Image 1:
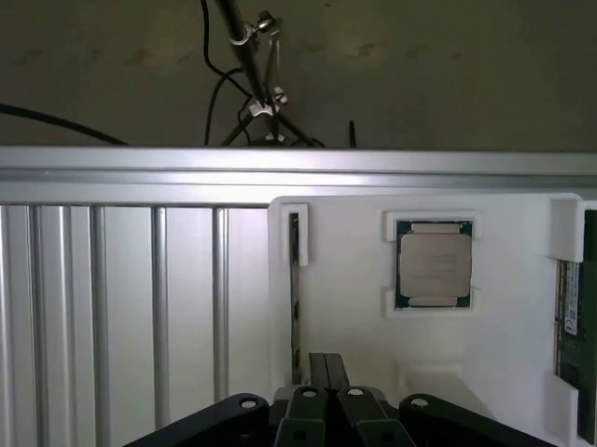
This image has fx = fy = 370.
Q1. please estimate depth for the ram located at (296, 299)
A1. 21.6 cm.

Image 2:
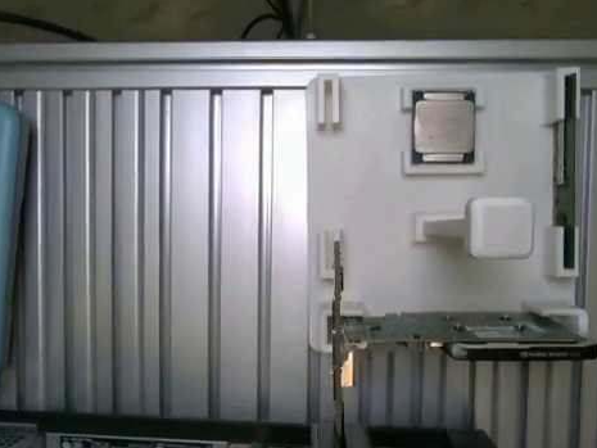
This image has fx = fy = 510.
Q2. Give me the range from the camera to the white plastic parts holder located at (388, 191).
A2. 37.7 cm.

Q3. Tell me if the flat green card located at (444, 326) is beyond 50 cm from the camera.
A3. Nope.

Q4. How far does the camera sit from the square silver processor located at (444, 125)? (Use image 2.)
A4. 36.2 cm.

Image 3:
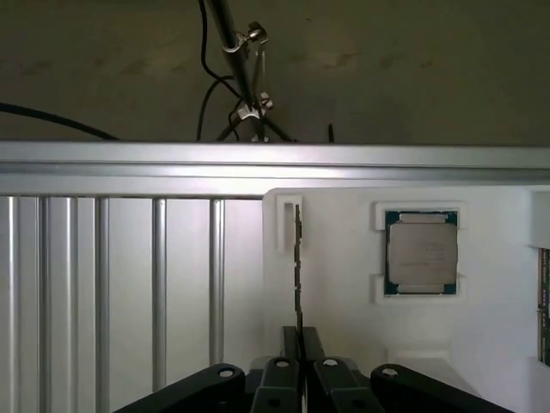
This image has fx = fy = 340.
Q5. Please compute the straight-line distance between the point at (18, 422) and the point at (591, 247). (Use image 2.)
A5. 46.5 cm.

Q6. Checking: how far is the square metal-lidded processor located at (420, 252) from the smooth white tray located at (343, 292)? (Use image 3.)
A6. 5.4 cm.

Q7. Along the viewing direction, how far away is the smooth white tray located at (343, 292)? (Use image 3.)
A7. 22.0 cm.

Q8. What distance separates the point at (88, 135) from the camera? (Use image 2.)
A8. 40.1 cm.

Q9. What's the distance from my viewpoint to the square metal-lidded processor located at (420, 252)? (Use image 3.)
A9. 20.7 cm.

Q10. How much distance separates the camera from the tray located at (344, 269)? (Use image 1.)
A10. 22.7 cm.

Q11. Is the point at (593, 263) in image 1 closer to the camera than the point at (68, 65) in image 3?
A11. Yep.

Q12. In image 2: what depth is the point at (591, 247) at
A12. 37.6 cm.

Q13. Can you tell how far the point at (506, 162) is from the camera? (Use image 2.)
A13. 37.1 cm.

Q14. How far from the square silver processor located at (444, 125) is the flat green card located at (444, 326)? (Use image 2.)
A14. 14.2 cm.

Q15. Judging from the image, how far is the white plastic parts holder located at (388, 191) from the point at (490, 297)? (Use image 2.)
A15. 10.8 cm.

